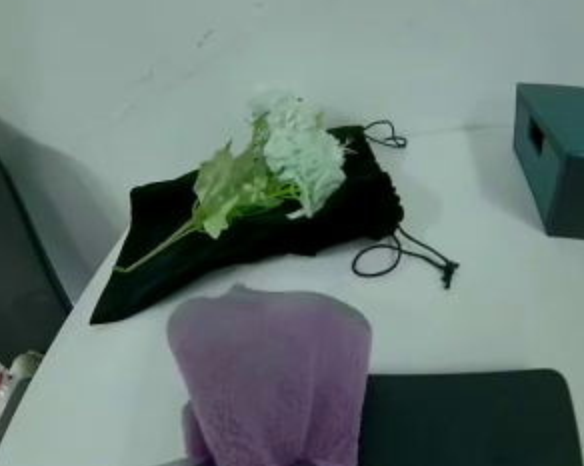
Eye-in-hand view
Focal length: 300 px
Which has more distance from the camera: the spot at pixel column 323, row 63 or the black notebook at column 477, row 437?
the spot at pixel column 323, row 63
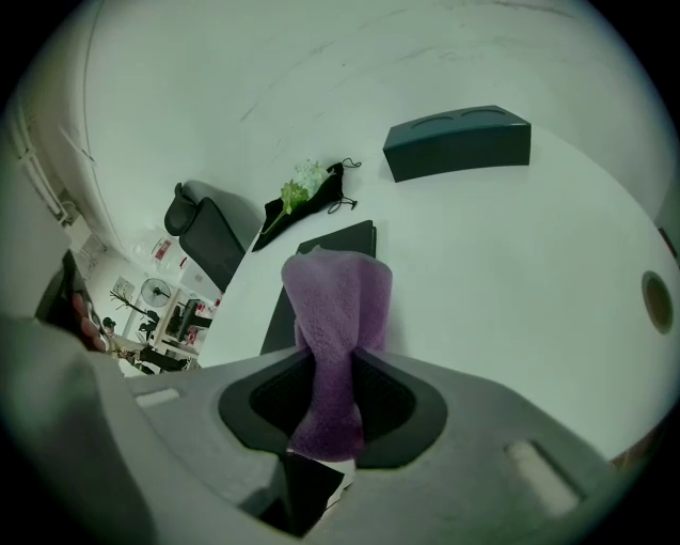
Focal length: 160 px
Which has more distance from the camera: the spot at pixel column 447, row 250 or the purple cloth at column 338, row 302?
the spot at pixel column 447, row 250
